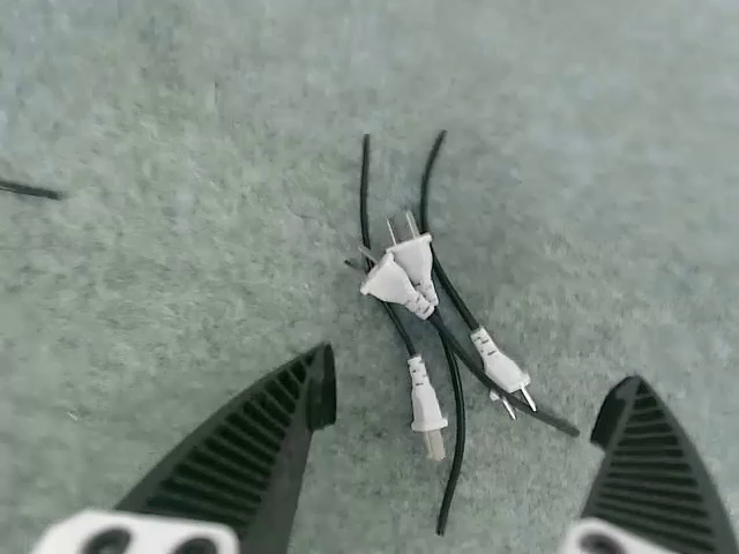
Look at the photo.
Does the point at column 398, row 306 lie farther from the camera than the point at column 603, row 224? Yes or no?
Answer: No.
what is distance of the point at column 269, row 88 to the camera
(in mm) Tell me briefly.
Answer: The point at column 269, row 88 sits about 289 mm away.
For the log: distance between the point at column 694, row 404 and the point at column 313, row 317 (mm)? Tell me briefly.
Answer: I get 258 mm.
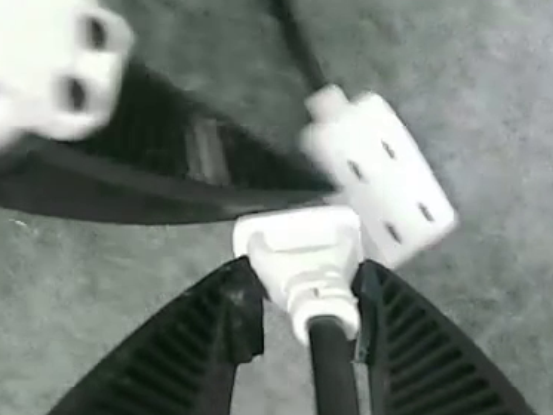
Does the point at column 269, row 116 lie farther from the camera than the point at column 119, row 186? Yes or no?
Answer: Yes.
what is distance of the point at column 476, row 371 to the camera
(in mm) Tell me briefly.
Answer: The point at column 476, row 371 sits about 99 mm away.
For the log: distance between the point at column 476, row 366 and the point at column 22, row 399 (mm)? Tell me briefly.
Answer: I get 153 mm.
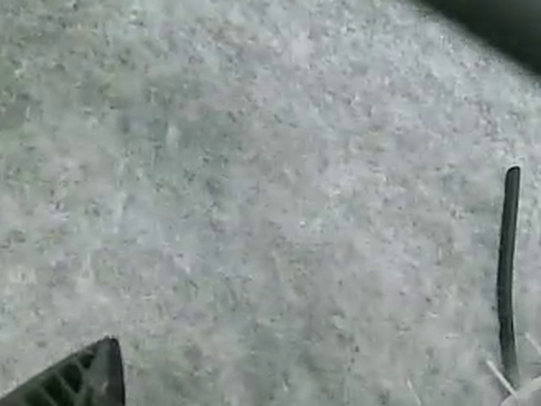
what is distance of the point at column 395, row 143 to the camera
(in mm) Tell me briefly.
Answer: The point at column 395, row 143 sits about 233 mm away.
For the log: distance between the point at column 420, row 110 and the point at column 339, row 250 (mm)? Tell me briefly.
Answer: I get 62 mm.
